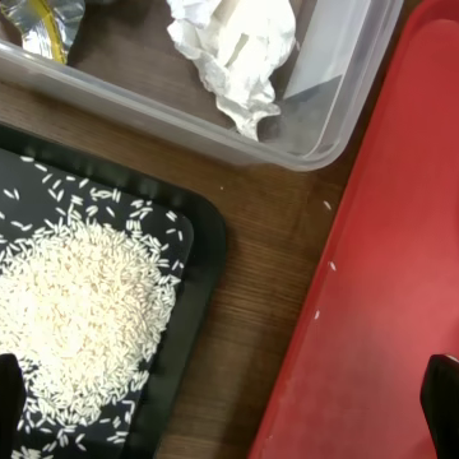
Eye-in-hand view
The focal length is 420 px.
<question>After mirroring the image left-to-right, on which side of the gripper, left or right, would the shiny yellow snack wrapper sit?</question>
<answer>right</answer>
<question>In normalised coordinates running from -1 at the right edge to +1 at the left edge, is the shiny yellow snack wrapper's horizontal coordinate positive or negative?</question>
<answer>positive</answer>
